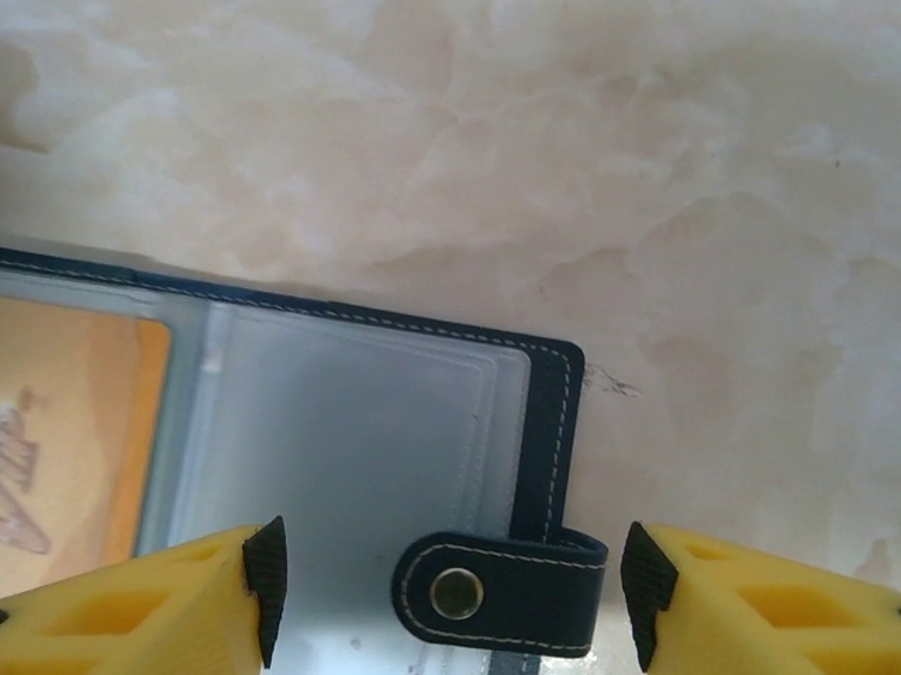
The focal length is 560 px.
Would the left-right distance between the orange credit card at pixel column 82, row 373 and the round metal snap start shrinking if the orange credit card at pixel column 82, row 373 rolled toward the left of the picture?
no

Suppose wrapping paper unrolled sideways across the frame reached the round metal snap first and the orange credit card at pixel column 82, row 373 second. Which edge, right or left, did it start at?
right

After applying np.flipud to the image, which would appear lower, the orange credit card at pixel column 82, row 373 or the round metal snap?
the orange credit card

